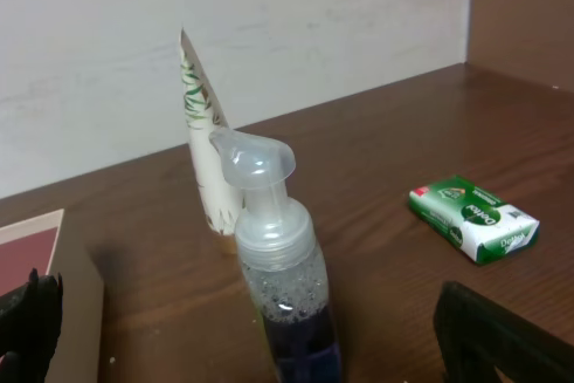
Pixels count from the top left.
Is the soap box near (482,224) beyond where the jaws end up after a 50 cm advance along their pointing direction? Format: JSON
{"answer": false}
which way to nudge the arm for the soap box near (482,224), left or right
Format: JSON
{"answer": "right"}
